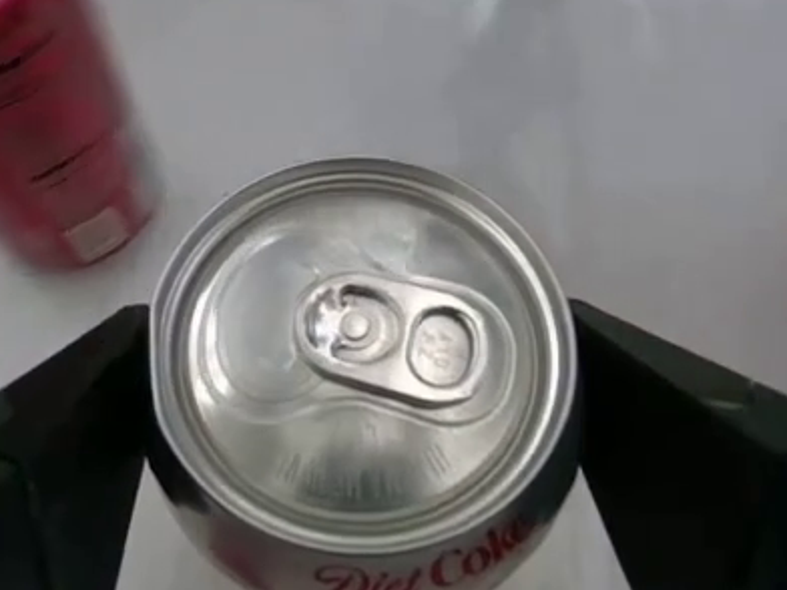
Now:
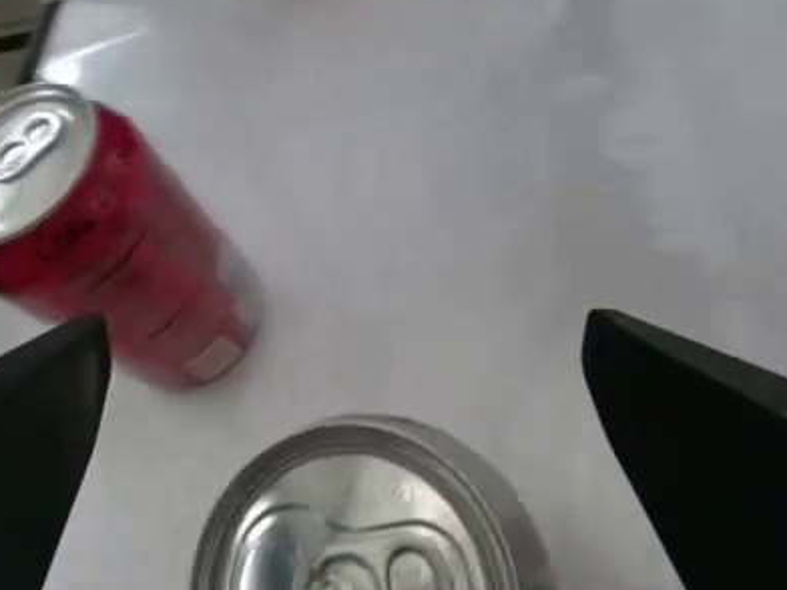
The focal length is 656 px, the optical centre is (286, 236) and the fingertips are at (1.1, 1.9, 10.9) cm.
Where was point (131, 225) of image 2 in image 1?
[37, 18]
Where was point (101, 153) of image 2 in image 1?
out of view
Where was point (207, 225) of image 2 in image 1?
[116, 75]
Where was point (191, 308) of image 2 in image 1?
[85, 161]
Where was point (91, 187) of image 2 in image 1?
out of view
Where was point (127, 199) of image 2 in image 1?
out of view
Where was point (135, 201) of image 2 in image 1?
out of view
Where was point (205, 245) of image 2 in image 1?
[112, 96]
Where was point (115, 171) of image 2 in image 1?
out of view
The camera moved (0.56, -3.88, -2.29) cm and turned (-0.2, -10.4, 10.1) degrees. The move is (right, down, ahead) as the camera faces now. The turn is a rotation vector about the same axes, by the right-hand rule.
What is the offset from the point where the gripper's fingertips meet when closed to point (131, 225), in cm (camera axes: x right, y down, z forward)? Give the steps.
Same point in image 1: (37, 18)
Lens distortion: small
With the camera's turn undone = (37, 18) rotated by (0.2, 10.4, -10.1) degrees = (133, 62)
Disparity in y = 62 − 225 = -163 px
Pixels from centre = 62 − 236 = -174 px
Depth = (focal length × move down − pixels from centre × move ahead) ÷ disparity = (656 × (-3.88) − (-174) × (-2.29)) ÷ (-163) = (-2545.28 − 398.46) ÷ (-163) = -2943.74 ÷ (-163) = 18.1 cm
Right of the camera = (x − centre x) × depth ÷ focal length = (131 − 286) × 18.1 ÷ 656 = -4.3 cm
Down from the camera = (y − centre y) × depth ÷ focal length = (225 − 236) × 18.1 ÷ 656 = -0.3 cm
Offset = (right, down, depth) − fingertips = (-4.3, -0.3, 18.1) − (1.1, 1.9, 10.9) = (-5.4, -2.2, 7.2) cm
Between the fingers? no
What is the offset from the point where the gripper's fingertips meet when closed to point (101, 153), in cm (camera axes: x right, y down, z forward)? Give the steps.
Same point in image 1: out of view, so can't triangulate
Depth ≈ 17.3 cm
Right of the camera = (x − centre x) × depth ÷ focal length = (101 − 286) × 17.3 ÷ 656 = -4.9 cm
Down from the camera = (y − centre y) × depth ÷ focal length = (153 − 236) × 17.3 ÷ 656 = -2.2 cm
Offset = (right, down, depth) − fingertips = (-4.9, -2.2, 17.3) − (1.1, 1.9, 10.9) = (-6.0, -4.1, 6.4) cm
Between the fingers? no
